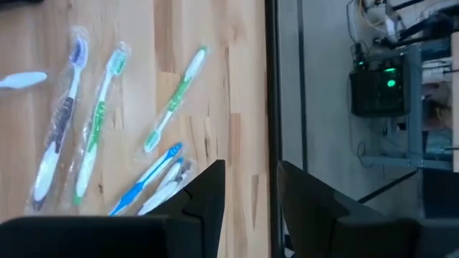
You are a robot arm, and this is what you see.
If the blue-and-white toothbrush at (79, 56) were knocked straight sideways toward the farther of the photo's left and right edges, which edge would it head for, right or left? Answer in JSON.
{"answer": "right"}
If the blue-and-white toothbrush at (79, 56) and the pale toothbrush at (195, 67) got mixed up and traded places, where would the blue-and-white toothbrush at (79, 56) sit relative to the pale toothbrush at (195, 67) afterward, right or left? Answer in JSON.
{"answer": "right"}
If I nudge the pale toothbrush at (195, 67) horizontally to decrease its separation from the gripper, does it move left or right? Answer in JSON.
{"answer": "right"}
